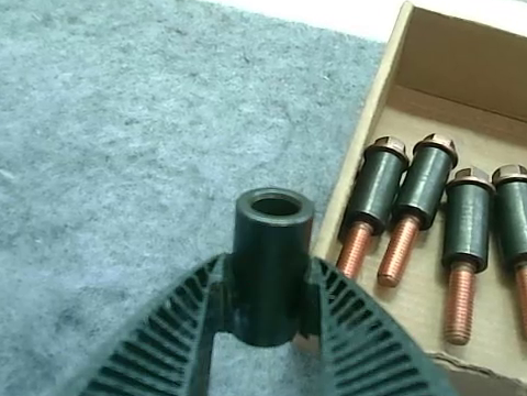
How long is the black cylindrical sleeve located at 272,242 physically? No need to be exact.
Approximately 4 cm.
the black cylindrical sleeve located at 272,242, width
No need to be exact.
Approximately 2 cm.
Estimate depth: the black cylindrical sleeve located at 272,242. No need to be exact.
Approximately 11 cm.
